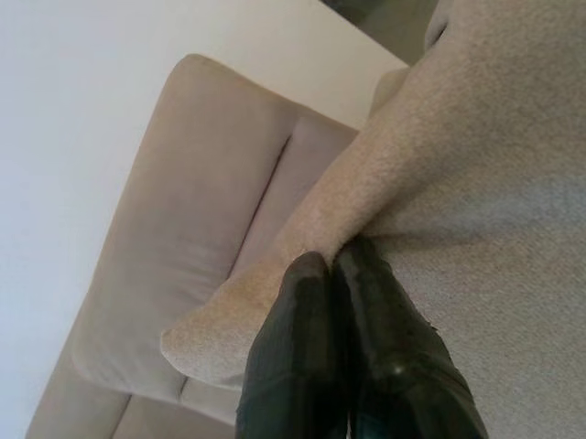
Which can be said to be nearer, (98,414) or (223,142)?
(223,142)

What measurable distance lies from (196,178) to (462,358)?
0.556m

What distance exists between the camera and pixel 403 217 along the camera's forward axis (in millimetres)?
90

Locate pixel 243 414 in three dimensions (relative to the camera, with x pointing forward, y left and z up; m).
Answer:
(0.066, 0.009, -0.034)

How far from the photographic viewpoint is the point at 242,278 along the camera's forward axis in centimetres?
12.6

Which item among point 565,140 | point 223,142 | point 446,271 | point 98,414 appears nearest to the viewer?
point 565,140

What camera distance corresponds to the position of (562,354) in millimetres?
97

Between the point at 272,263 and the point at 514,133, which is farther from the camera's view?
the point at 272,263

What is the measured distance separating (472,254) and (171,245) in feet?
1.925

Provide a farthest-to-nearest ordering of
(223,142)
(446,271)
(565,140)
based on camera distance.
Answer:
(223,142)
(446,271)
(565,140)

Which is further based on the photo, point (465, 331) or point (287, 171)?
point (287, 171)

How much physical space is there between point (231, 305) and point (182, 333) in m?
0.026

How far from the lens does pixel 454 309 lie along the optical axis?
0.099 meters

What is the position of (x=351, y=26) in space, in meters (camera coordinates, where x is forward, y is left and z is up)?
(1.073, -0.173, 0.577)

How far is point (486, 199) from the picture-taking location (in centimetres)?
8.4

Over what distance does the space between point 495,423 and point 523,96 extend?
88 mm

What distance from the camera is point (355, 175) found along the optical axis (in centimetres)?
8.6

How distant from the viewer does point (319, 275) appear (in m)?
0.077

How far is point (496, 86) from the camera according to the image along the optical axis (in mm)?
71

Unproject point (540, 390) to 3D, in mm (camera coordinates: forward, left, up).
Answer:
(99, -68, -46)

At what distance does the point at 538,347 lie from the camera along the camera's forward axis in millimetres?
98

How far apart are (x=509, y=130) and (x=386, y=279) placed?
4.0cm

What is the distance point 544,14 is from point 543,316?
0.234 ft
